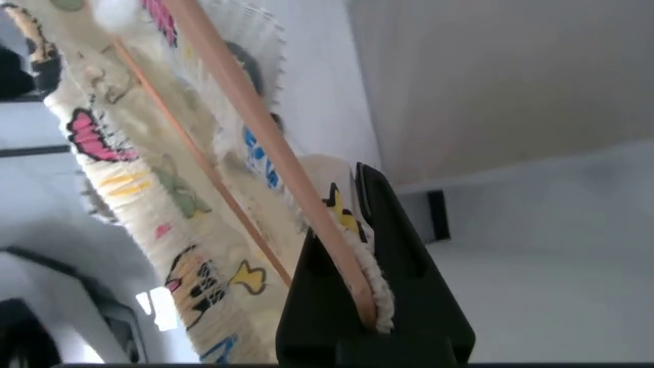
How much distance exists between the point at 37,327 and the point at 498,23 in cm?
129.2

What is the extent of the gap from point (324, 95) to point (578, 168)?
0.822m

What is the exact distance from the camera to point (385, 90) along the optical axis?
1.237 meters

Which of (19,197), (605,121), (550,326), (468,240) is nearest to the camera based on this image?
(550,326)

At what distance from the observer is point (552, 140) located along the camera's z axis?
815 millimetres

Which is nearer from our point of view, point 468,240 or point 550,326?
point 550,326

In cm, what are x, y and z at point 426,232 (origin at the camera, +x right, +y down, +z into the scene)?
(42.1, 19.8, 136.8)

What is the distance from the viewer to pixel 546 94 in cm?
80.9

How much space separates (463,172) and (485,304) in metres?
0.440

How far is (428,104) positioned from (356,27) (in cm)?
48.2

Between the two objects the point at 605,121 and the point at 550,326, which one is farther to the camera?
the point at 605,121

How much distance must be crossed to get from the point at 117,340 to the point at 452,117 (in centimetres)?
107.8

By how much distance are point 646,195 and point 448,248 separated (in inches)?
22.29

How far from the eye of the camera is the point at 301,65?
47.90 inches

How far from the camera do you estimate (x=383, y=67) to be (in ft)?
4.036

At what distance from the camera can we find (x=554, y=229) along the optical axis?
3.054 feet

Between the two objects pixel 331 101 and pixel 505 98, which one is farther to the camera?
pixel 331 101

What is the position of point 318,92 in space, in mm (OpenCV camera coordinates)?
(-25, -345, 1234)

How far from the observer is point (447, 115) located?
3.421 feet

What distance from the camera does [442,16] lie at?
0.999 metres

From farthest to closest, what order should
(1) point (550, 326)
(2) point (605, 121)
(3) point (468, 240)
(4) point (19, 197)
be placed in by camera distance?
(3) point (468, 240) → (4) point (19, 197) → (2) point (605, 121) → (1) point (550, 326)

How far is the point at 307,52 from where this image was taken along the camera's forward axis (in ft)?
4.037

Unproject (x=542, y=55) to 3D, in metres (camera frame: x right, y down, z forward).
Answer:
(0.535, -0.318, 0.802)
